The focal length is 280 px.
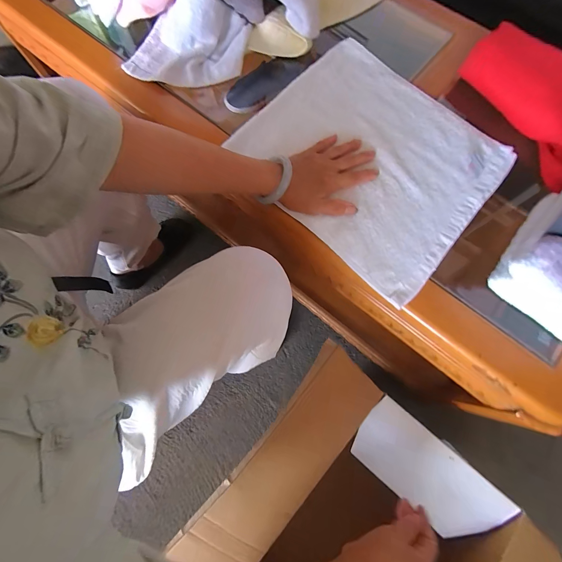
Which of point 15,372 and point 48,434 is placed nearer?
point 48,434

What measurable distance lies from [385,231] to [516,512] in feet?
1.573

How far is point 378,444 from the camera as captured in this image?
0.487 metres

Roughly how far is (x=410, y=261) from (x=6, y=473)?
0.432 meters

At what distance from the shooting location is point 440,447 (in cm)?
45.7

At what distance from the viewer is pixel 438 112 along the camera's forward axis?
1.517 ft

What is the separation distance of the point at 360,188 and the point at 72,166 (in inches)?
13.94

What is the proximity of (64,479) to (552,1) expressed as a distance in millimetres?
1478

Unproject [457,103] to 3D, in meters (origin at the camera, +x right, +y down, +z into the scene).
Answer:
(0.323, -0.326, 0.512)

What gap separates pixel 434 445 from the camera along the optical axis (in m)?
0.457

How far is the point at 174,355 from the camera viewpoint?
31.7 cm

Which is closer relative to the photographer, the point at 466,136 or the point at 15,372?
the point at 15,372

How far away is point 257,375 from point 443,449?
41.4 centimetres

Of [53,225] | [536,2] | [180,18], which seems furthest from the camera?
[536,2]

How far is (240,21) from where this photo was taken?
1.597 ft

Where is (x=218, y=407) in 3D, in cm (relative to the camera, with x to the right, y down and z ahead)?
(-15.3, 31.0, 68.7)

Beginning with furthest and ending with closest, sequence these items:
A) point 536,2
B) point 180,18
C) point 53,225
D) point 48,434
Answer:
point 536,2 > point 180,18 > point 53,225 > point 48,434

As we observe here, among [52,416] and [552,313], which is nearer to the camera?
[52,416]

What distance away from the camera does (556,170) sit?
1.419 feet

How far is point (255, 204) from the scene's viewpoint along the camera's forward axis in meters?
0.423

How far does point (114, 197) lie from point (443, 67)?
625 millimetres

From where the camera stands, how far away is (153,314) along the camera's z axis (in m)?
0.327

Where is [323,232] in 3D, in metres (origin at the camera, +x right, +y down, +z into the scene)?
(0.061, -0.069, 0.399)
